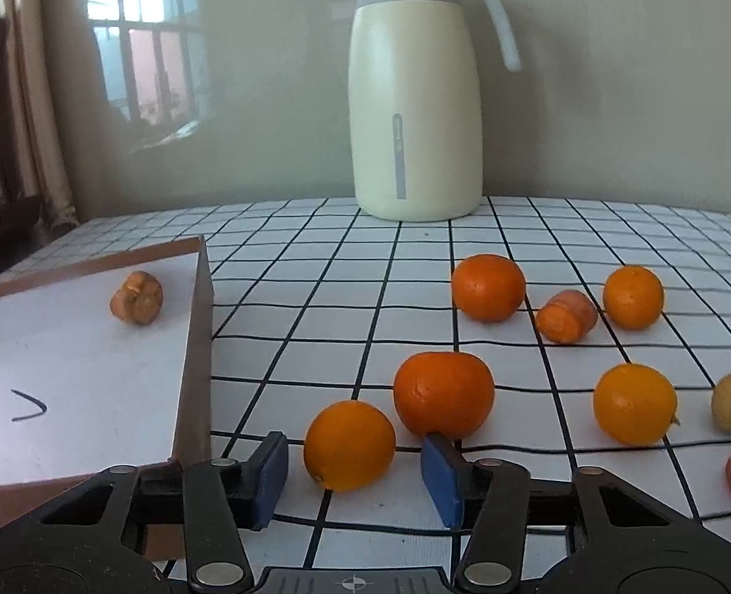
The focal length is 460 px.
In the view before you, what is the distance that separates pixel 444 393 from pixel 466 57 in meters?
0.350

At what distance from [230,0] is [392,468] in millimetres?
577

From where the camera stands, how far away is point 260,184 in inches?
22.87

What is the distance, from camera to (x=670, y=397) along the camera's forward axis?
0.149 metres

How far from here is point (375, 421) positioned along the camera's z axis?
0.154 m

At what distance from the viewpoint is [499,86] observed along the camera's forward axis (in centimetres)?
48.2

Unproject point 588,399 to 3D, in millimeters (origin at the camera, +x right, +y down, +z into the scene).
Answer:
(103, 45, 189)

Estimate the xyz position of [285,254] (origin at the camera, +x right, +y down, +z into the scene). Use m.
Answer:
(-0.066, -0.036, 0.378)

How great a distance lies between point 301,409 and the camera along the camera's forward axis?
0.655ft

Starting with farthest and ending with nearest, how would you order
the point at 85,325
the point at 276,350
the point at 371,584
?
the point at 85,325
the point at 276,350
the point at 371,584

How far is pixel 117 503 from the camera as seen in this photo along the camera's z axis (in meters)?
0.073

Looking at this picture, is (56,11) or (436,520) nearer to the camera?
(436,520)

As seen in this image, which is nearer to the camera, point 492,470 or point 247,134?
point 492,470

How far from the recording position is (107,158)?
0.595 meters

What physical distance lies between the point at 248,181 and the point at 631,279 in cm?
48.7

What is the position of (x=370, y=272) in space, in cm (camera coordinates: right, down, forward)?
(0.3, -1.8, 33.2)

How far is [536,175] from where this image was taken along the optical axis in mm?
517

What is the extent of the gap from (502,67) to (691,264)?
306 millimetres

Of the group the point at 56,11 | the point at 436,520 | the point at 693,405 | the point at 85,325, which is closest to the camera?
the point at 436,520

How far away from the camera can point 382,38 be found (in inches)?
14.47

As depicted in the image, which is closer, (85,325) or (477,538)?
(477,538)

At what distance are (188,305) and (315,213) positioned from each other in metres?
0.226

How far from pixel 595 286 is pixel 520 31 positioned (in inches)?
13.54
